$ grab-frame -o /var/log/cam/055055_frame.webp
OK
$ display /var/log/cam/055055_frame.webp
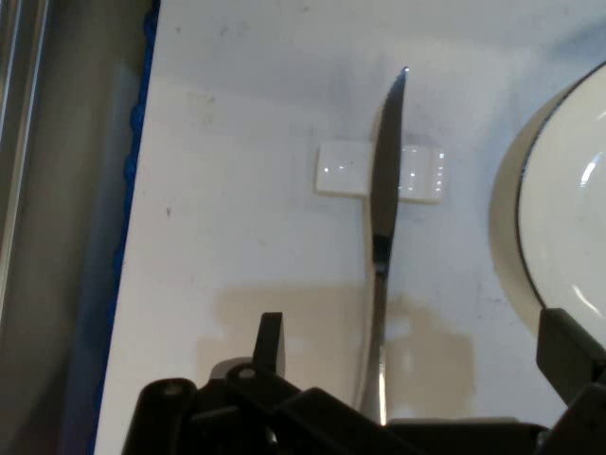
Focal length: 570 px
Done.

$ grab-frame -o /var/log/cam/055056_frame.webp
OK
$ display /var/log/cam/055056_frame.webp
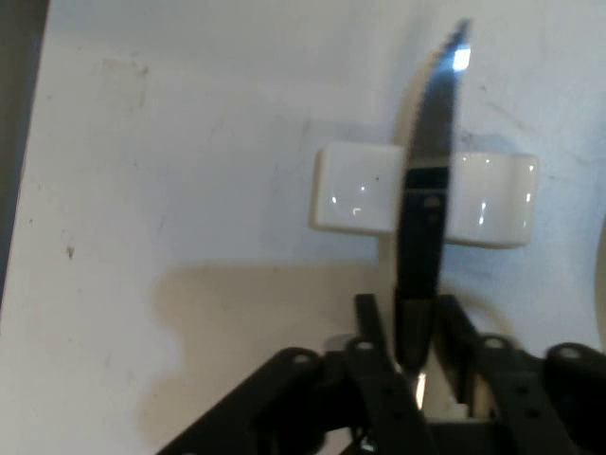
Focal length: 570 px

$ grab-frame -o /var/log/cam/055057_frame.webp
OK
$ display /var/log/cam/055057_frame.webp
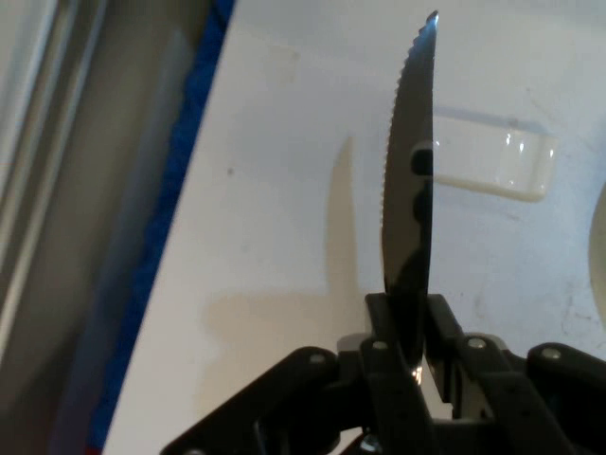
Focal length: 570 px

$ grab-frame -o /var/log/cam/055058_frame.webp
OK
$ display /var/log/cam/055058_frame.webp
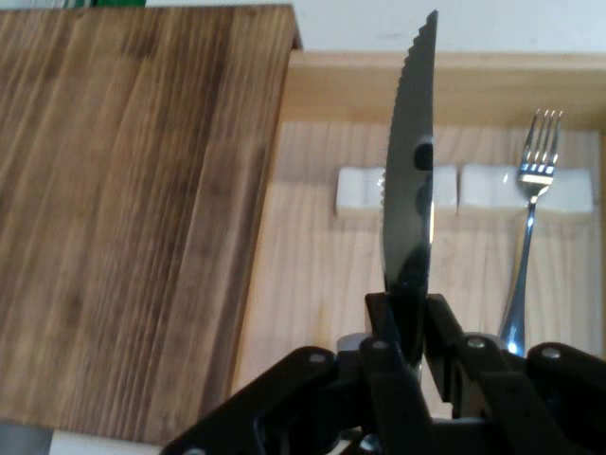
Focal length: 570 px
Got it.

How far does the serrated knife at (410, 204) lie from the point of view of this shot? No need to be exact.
~16 cm
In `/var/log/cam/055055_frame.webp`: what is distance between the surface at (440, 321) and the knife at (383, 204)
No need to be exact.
~8 cm
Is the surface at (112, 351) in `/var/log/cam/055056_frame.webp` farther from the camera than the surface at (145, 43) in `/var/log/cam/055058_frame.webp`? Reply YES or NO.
NO
